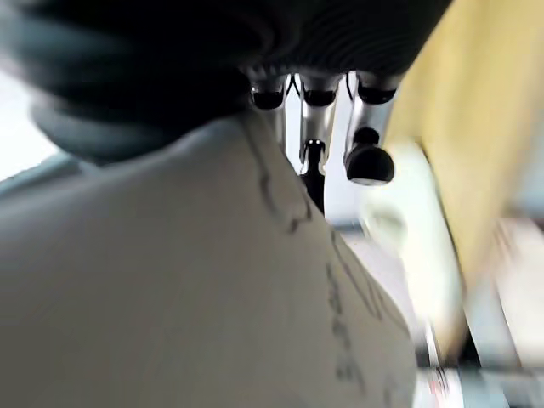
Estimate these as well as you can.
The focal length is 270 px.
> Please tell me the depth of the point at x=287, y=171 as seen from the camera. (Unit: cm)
6.7 centimeters
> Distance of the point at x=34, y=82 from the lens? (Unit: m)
0.044 meters
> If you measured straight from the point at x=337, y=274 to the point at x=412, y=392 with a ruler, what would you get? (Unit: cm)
5.3 centimeters
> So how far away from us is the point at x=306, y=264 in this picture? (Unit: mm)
66 millimeters
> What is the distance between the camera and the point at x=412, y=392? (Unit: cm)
8.7 centimeters
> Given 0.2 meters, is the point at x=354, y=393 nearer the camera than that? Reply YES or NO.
YES
